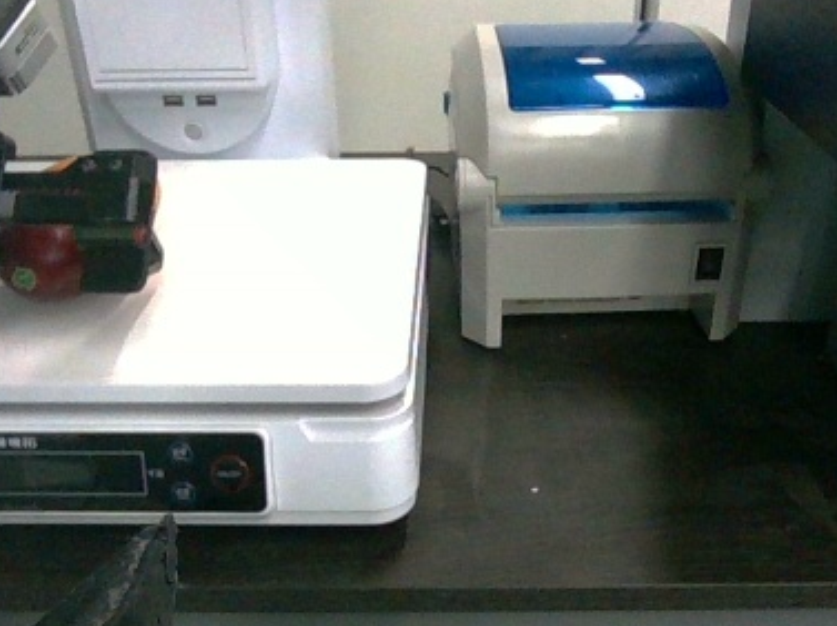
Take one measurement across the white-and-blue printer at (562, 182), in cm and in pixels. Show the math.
True size ≈ 16.3 cm
Opposite edges: (456, 187), (747, 176)
Apparent size = √((747 − 456)² + (187 − 176)²) = 291 px
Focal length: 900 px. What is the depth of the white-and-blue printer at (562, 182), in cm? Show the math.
Distance = focal length × true size / apparent size = 900 × 16.3 / 291 = 50.4 cm
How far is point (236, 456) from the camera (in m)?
0.37
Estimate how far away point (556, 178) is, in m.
0.50
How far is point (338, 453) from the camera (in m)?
0.38
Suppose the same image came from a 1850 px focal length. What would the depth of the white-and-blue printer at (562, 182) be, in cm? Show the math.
Distance = focal length × true size / apparent size = 1850 × 16.3 / 291 = 103.6 cm
